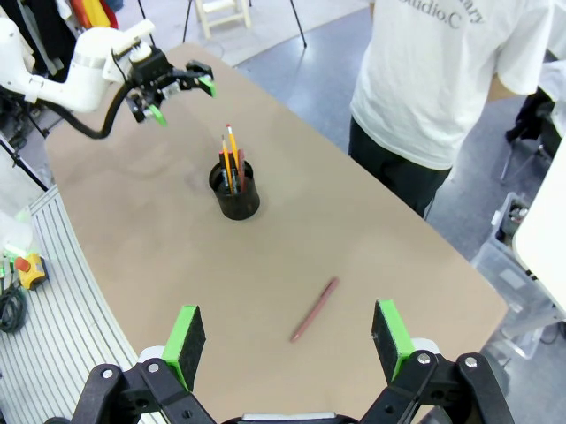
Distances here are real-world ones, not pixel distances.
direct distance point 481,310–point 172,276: 60.5cm
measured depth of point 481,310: 52.1cm
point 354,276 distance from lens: 57.2cm
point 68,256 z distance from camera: 77.2cm
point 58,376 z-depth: 61.8cm
